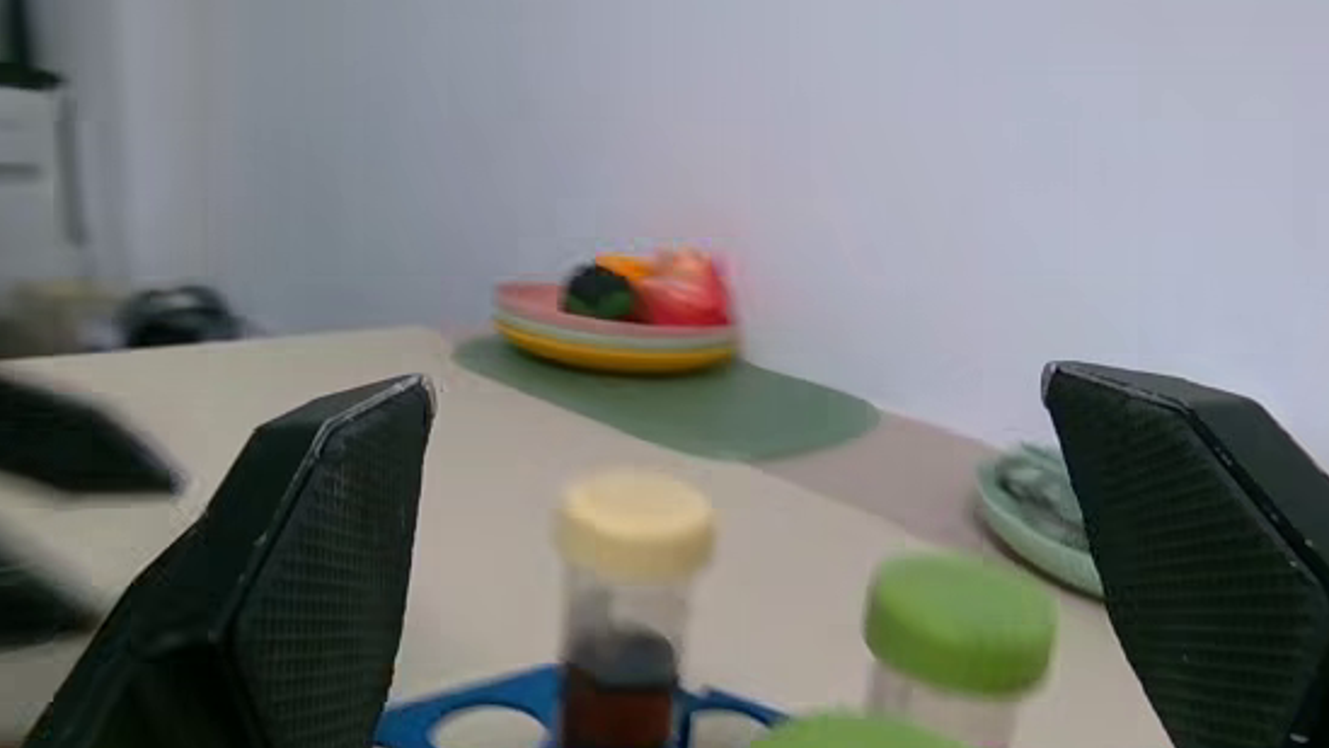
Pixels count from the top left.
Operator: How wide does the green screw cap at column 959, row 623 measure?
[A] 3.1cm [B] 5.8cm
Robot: A
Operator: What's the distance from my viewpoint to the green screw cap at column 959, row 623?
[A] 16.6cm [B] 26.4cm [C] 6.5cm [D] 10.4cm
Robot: A
